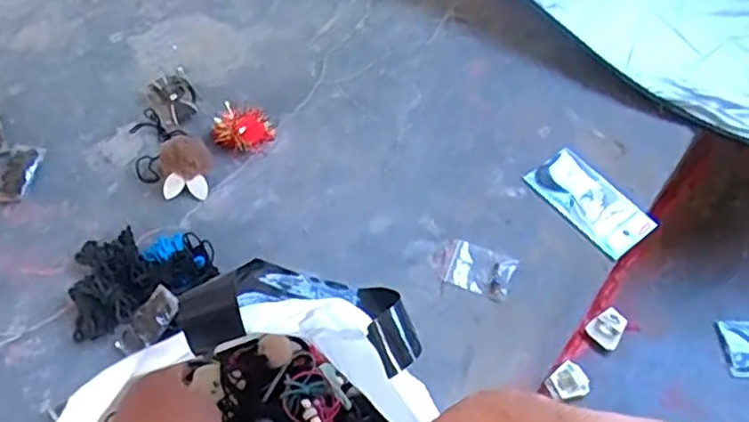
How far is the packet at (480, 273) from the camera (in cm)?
68.6
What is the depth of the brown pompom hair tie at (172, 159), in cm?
72.6
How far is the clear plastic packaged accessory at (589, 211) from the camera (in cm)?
74.1
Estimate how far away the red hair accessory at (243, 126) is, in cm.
75.7
